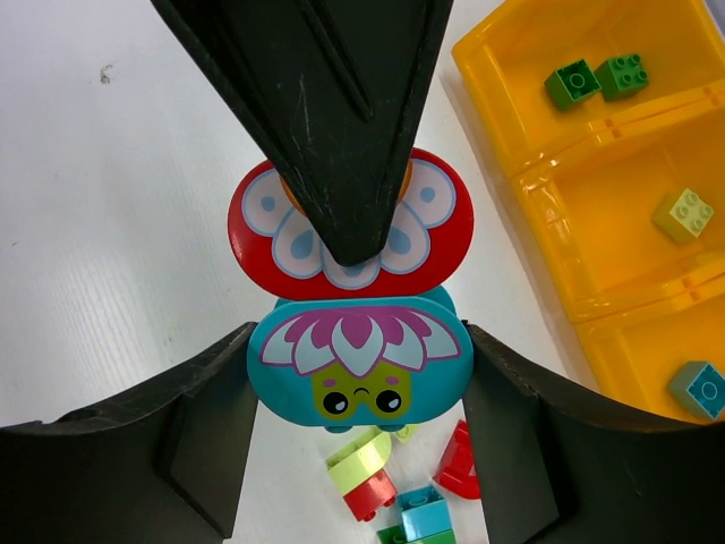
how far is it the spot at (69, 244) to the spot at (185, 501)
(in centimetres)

Just about 30.3 cm.

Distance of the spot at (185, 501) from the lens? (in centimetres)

That's 8.5 cm.

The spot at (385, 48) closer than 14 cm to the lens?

Yes

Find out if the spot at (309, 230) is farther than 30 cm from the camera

No

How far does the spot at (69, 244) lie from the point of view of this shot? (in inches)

Around 12.7 in.

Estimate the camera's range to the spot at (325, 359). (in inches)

It's roughly 4.8 in from the lens.

